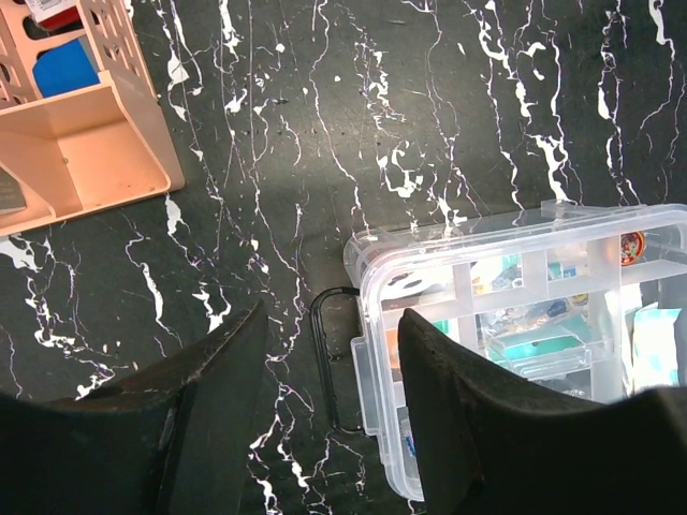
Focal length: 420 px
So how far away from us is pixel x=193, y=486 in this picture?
7.7cm
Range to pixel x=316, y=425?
38.6cm
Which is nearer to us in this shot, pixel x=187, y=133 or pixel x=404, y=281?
Pixel x=404, y=281
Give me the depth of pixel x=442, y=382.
8.5cm
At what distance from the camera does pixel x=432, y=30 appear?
32.9cm
